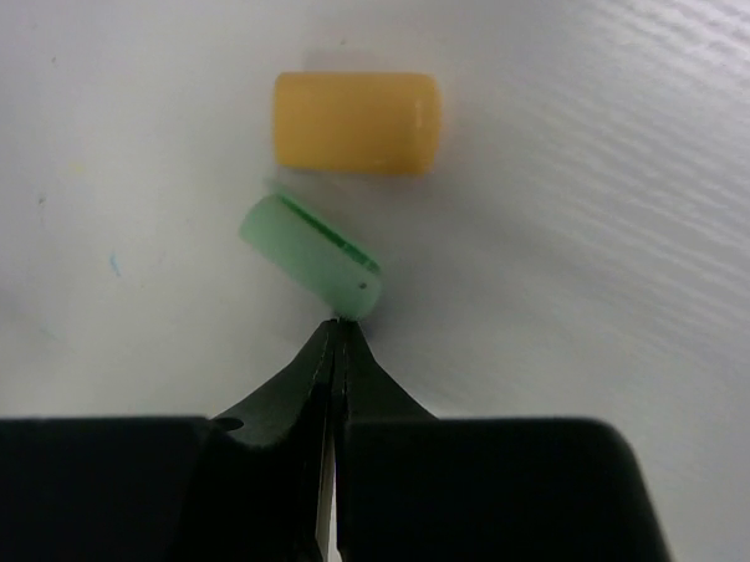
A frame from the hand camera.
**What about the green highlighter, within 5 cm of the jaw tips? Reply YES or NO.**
YES.

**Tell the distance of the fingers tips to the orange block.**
6.4 cm.

